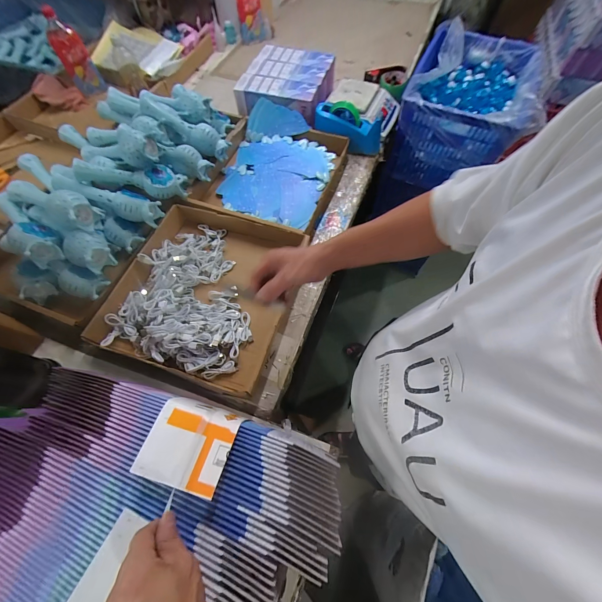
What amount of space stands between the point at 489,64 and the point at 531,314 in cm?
133.4

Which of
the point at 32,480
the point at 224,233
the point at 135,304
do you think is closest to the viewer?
the point at 32,480

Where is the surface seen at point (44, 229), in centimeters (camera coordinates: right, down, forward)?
(-55.3, -15.4, 59.9)

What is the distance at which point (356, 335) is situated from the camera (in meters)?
1.368

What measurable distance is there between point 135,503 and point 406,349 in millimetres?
359

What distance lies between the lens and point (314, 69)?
89.1 centimetres

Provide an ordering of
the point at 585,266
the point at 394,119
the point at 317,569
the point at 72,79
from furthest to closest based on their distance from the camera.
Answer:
1. the point at 72,79
2. the point at 394,119
3. the point at 317,569
4. the point at 585,266

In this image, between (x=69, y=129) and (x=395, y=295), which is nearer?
(x=69, y=129)

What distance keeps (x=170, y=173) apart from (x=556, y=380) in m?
0.819

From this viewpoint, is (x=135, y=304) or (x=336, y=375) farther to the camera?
(x=336, y=375)

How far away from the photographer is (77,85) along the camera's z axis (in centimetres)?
102.7

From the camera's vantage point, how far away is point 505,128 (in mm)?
786

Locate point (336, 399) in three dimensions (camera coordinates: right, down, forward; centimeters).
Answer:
(16.0, 44.5, 125.7)

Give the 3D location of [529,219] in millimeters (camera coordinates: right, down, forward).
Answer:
(174, -62, 211)

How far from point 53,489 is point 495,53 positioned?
167.4cm

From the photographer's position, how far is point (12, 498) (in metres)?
0.331

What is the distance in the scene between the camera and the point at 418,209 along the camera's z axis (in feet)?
1.284

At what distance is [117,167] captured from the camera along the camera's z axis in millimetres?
701

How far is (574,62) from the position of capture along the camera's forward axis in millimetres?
1316

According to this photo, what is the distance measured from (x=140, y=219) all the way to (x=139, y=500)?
22.81 inches

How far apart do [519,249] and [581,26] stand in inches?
79.93

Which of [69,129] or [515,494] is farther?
[69,129]

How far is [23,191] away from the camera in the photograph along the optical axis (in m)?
0.639
